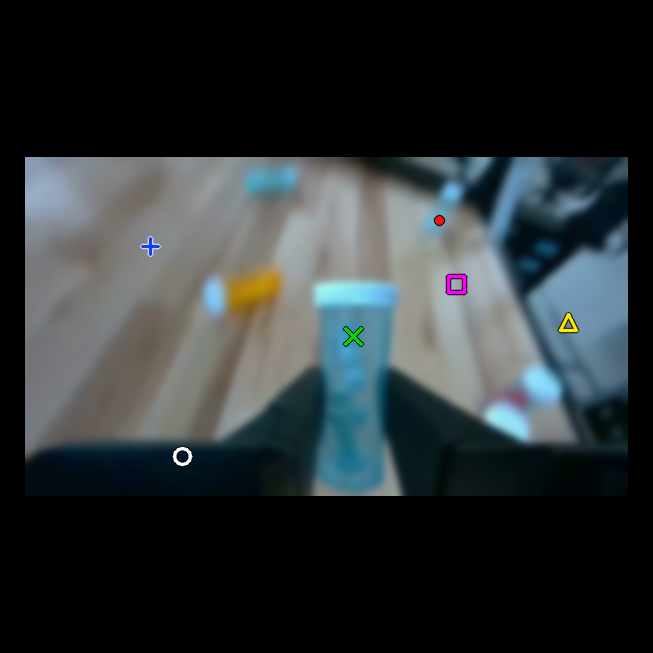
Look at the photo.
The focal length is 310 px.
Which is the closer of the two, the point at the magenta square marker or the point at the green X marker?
the point at the green X marker
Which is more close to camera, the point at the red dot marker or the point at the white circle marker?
the point at the white circle marker
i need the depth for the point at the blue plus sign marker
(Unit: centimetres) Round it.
about 27 centimeters
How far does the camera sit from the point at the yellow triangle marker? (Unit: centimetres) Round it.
about 218 centimeters
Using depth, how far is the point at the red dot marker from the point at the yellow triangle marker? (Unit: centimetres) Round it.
about 235 centimeters
